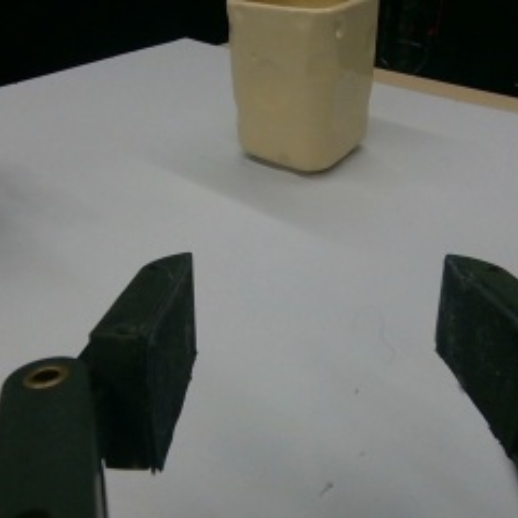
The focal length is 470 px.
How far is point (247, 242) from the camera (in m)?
0.27
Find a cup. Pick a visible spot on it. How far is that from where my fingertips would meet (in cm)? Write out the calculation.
Where the fingertips would meet: at (314, 285), depth ≈ 11.2 cm
Cup: at (303, 80), depth ≈ 28.7 cm
Forward = object depth - fingertip depth = 28.7 - 11.2 = 17.5 cm
Right of the fingertips ≈ 0.7 cm
Down from the fingertips ≈ -11.5 cm
Total distance = sqrt(forward^2 + right^2 + down^2) = sqrt(17.5^2 + 0.7^2 + (-11.5)^2) = 21.0 cm
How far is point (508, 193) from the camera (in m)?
0.31
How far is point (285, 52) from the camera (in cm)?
28.3
